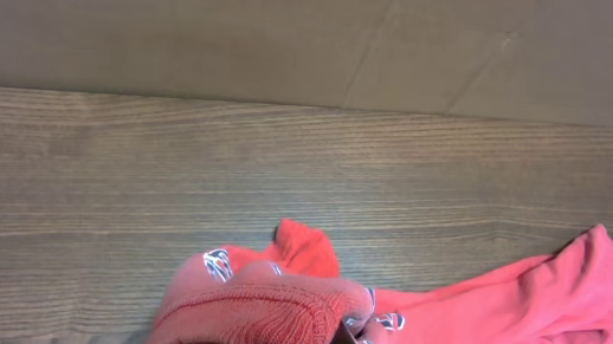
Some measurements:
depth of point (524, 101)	50.7 cm
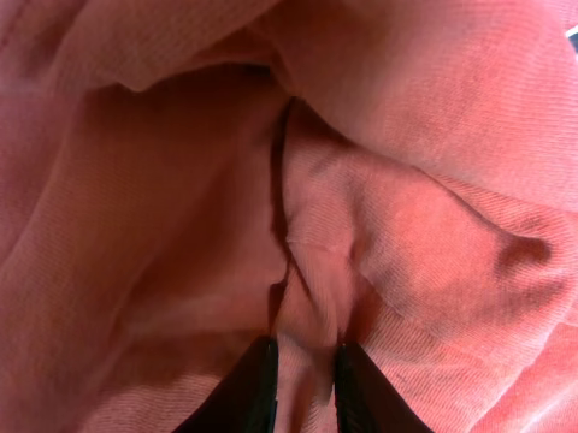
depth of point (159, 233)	8.8 cm
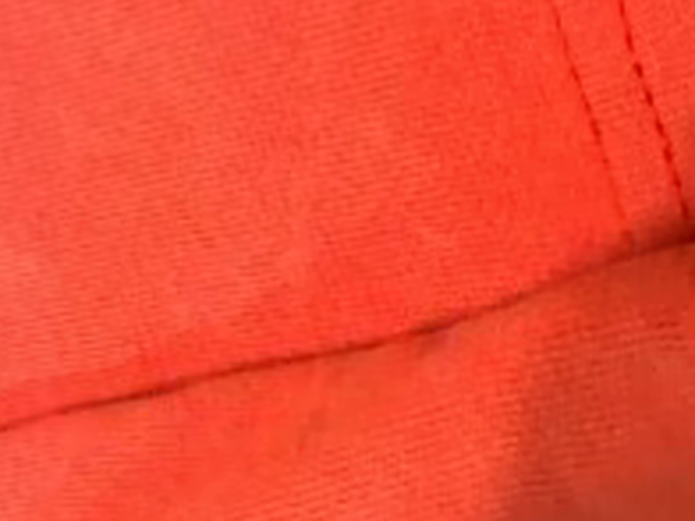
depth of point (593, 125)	10.8 cm
